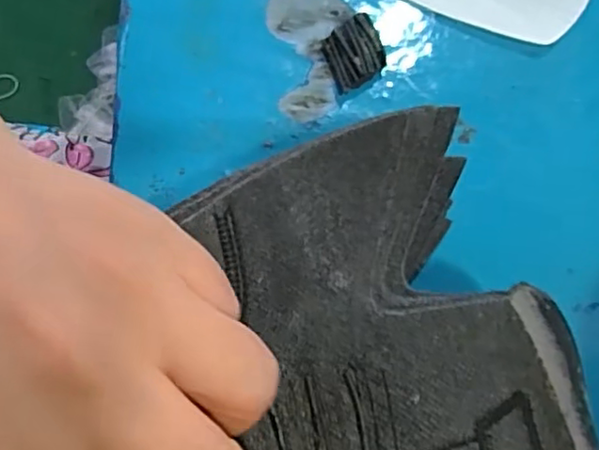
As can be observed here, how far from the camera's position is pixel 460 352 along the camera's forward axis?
0.19m

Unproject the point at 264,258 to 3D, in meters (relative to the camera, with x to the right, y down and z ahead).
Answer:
(-0.011, 0.010, 0.195)

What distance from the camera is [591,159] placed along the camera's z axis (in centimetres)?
27.0

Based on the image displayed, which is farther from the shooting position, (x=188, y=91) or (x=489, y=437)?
(x=188, y=91)

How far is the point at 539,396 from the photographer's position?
19.2 centimetres

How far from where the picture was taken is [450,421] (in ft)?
0.61

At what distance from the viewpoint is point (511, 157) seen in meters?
0.27

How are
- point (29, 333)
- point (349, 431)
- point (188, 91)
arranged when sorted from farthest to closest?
1. point (188, 91)
2. point (349, 431)
3. point (29, 333)

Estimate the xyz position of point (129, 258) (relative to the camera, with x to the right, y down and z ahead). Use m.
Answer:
(-0.040, 0.008, 0.144)

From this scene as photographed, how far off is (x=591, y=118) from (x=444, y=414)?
0.508 feet

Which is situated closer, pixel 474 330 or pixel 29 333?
pixel 29 333

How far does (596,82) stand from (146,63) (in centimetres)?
19.3

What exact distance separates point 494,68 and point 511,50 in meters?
0.01

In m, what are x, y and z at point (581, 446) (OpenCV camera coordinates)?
(0.080, 0.063, 0.194)

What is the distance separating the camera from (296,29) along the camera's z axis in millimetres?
271

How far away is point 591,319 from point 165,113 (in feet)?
0.61

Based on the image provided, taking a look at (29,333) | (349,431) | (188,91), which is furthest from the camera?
(188,91)

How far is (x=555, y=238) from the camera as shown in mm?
262

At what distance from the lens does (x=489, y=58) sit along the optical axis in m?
0.27

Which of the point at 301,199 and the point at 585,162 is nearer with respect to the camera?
the point at 301,199

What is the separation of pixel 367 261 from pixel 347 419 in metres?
0.05

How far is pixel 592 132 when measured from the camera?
0.895ft
